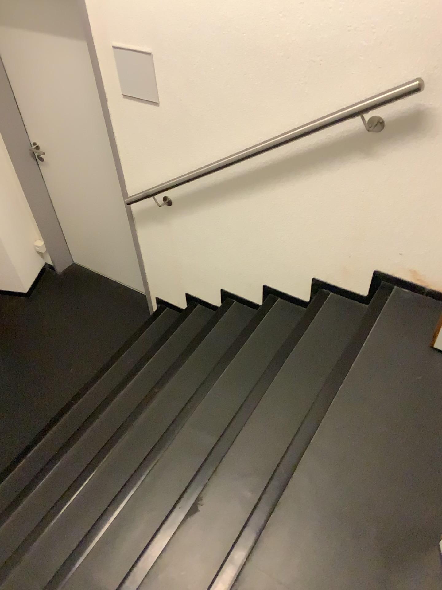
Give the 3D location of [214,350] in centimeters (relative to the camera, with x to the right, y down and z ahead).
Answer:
(-3, 32, 251)

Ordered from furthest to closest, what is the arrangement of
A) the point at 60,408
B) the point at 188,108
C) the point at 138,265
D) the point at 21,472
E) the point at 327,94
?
1. the point at 138,265
2. the point at 60,408
3. the point at 21,472
4. the point at 188,108
5. the point at 327,94

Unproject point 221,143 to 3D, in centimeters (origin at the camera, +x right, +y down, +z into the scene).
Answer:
(0, -63, 213)

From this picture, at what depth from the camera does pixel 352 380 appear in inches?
69.7

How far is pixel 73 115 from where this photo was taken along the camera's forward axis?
2.74 metres

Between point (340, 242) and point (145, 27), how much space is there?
1.19 m

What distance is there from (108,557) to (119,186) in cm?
181

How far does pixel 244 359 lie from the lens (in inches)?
90.6

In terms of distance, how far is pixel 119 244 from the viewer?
3.29 metres

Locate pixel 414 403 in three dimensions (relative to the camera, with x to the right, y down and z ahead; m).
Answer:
(0.66, 0.39, 1.66)

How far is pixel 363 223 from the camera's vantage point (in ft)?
6.48

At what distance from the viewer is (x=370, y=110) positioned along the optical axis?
166 centimetres

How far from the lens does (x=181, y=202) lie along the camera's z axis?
2.51 m

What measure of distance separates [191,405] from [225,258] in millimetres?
820

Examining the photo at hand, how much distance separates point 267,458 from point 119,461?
74 cm

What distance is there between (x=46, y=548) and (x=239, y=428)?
0.89 metres

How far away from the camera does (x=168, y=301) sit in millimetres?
3199

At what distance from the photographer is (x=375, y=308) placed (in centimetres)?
204

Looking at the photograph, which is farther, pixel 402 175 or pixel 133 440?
pixel 133 440

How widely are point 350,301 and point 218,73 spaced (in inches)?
44.8

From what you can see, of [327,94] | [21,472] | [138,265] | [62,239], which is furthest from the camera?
[62,239]

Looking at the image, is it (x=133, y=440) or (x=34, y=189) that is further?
(x=34, y=189)
